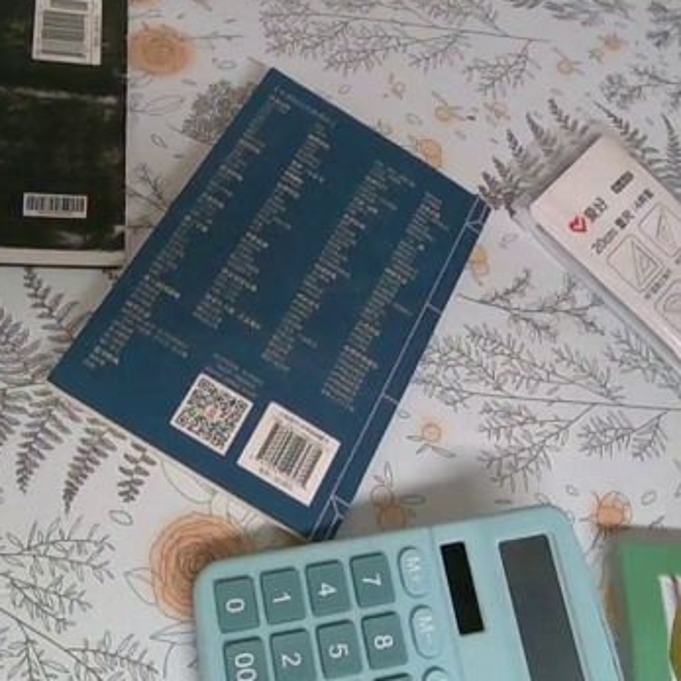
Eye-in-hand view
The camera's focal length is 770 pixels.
If the arm must stay on the far side of the blue booklet from the light-blue calculator, which side of the blue booklet should it be on, right or left? left
Which direction, left or right in the image, do you nudge the blue booklet to move it farther from the light-blue calculator? left
